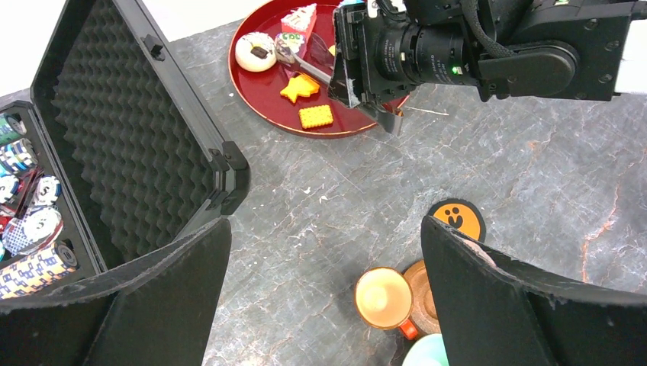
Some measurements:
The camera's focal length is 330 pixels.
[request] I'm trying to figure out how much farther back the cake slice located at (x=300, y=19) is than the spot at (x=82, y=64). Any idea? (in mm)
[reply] by 124 mm
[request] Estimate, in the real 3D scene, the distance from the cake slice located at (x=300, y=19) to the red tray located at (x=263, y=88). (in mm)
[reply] Straight line: 131 mm.
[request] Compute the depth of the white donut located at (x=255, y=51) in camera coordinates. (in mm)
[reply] Estimated at 508 mm.
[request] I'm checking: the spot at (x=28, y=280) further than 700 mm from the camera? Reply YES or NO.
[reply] NO
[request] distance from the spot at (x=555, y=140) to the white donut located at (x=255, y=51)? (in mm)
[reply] Estimated: 486 mm.
